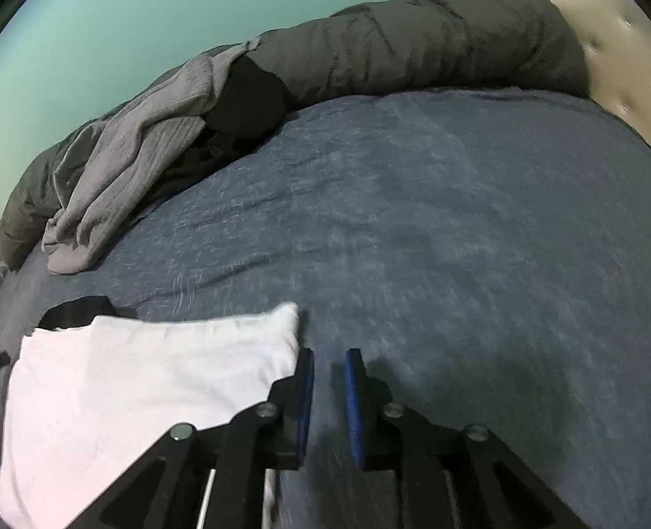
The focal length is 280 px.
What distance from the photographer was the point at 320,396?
0.136 m

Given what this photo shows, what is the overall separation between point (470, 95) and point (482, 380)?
0.462 m

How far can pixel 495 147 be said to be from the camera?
0.258m

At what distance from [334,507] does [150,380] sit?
0.147m

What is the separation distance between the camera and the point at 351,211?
22.9cm

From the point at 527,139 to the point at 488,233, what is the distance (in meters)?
0.210

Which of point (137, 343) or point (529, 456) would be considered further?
point (137, 343)

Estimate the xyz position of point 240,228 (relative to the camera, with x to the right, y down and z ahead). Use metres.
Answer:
(-0.079, -0.035, 0.248)

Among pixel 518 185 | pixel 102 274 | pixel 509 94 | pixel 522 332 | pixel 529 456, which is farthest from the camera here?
pixel 509 94

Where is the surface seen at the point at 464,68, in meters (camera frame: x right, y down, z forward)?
(0.231, -0.338, 0.334)

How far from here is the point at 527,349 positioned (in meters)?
0.121

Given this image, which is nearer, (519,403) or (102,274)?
(519,403)

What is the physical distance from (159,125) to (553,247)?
513mm

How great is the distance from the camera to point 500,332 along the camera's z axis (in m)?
0.133

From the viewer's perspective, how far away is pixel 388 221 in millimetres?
211

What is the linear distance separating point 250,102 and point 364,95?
0.641 ft

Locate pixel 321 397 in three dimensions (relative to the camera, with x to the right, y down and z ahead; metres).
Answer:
(-0.003, 0.071, 0.135)

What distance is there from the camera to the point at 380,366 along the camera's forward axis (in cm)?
14.0

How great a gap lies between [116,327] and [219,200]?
17.8 cm

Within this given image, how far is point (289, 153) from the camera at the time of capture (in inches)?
13.04

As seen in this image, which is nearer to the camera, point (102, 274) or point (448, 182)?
point (448, 182)

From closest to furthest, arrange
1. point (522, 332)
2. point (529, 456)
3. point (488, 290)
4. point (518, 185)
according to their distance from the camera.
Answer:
point (529, 456), point (522, 332), point (488, 290), point (518, 185)

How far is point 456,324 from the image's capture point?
0.144m
